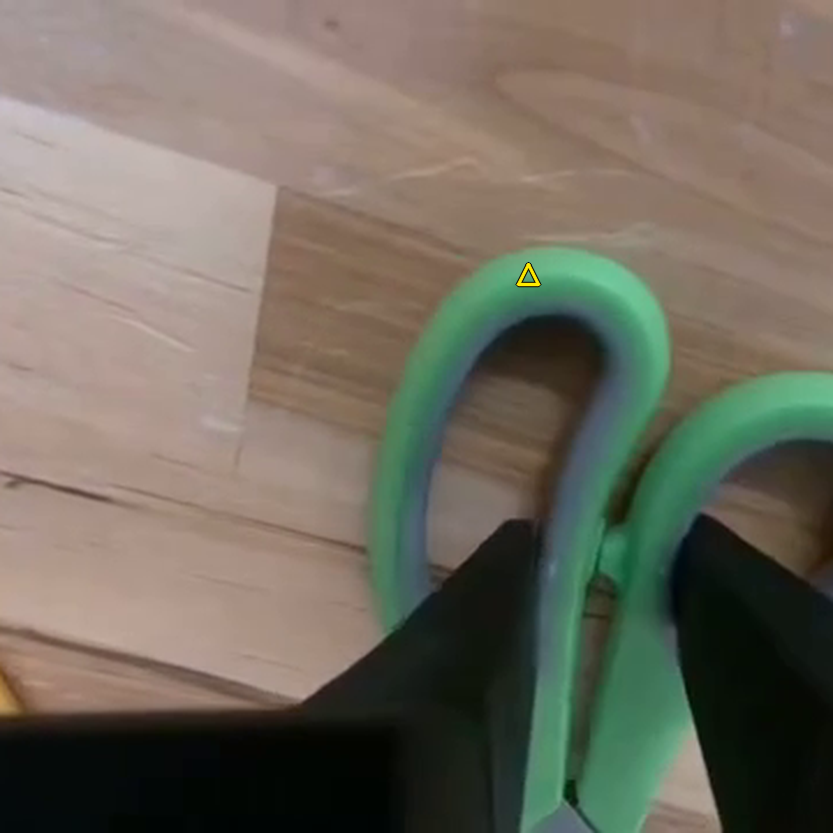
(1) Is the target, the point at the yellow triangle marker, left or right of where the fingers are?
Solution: That's left.
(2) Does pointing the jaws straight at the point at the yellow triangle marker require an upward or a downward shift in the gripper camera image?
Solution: Up in the wrist-cam view.
